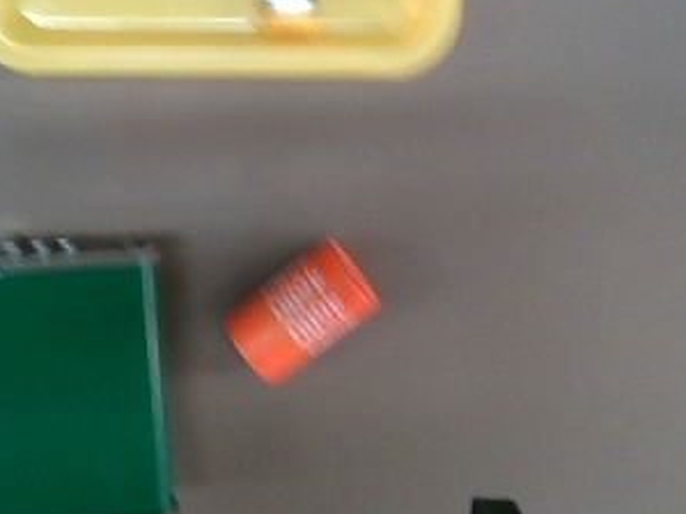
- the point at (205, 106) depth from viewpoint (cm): 50.5
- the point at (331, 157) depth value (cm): 52.4
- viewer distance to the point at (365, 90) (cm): 51.4
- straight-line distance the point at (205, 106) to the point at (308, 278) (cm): 11.6
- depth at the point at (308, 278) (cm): 51.3
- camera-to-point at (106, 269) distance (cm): 46.0
